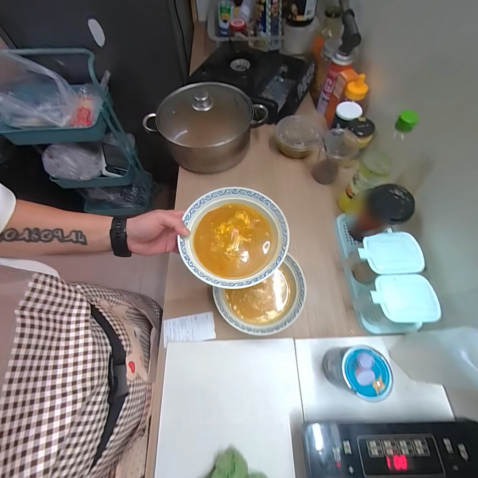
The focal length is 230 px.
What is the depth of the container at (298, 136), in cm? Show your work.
Edges: (274, 131), (322, 131)
Real size ≈ 14.3 cm
Size in the image = 322 - 274 = 48 px
Depth = focal length * real size / size in the image = 230 * 14.3 / 48 = 68.5 cm
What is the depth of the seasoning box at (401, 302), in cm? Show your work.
Edges: (369, 299), (438, 299)
Real size ≈ 13.7 cm
Size in the image = 438 - 369 = 69 px
Depth = focal length * real size / size in the image = 230 * 13.7 / 69 = 45.7 cm
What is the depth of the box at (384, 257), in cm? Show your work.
Edges: (344, 265), (422, 250)
Real size ≈ 16.6 cm
Size in the image = sqrt((422 - 344)^2 + (265 - 250)^2) = 79 px
Depth = focal length * real size / size in the image = 230 * 16.6 / 79 = 48.3 cm
